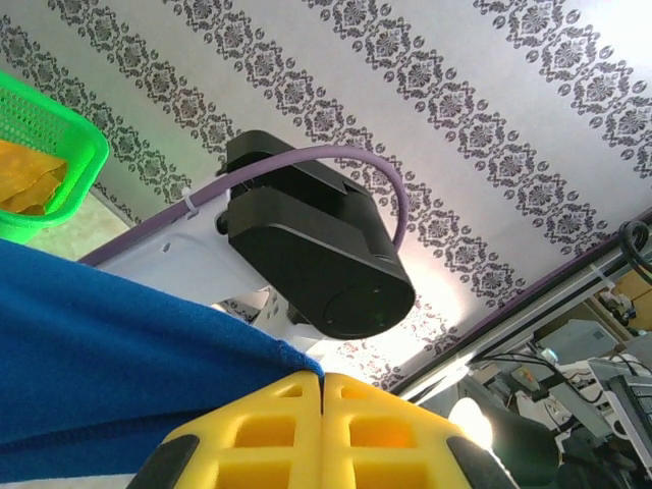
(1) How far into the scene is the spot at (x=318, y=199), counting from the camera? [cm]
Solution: 25.5 centimetres
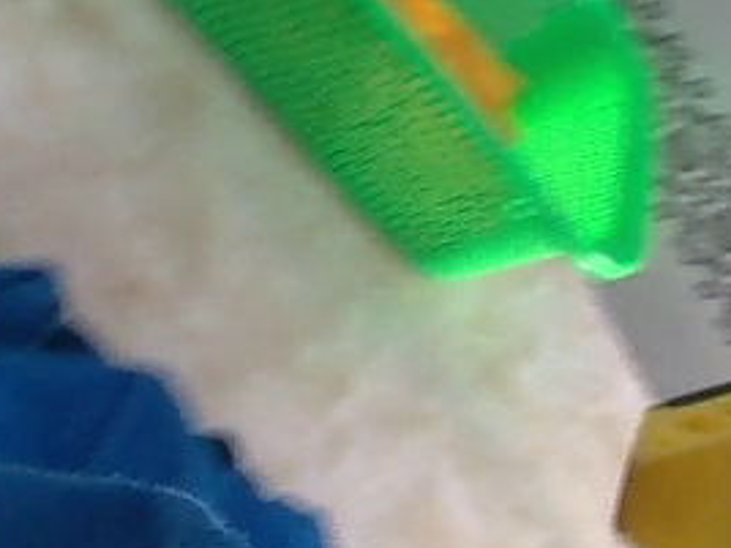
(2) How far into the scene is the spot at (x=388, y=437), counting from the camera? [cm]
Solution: 49.5 centimetres
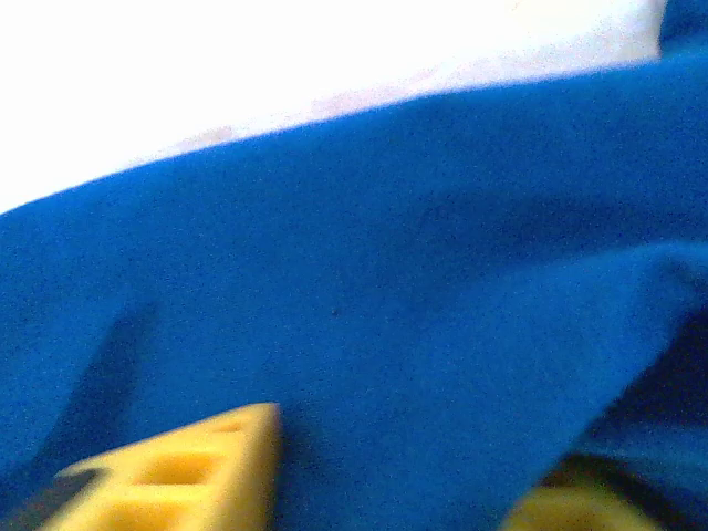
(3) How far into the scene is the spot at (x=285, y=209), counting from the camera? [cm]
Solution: 10.2 centimetres
